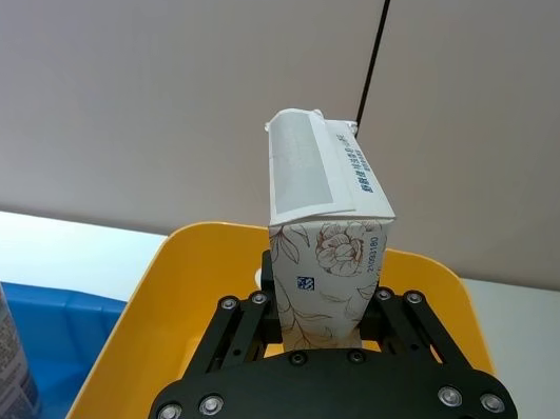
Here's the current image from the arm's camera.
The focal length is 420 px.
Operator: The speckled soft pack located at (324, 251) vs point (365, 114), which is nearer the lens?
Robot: the speckled soft pack located at (324, 251)
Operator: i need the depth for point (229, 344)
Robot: 145mm
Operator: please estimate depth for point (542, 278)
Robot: 461mm
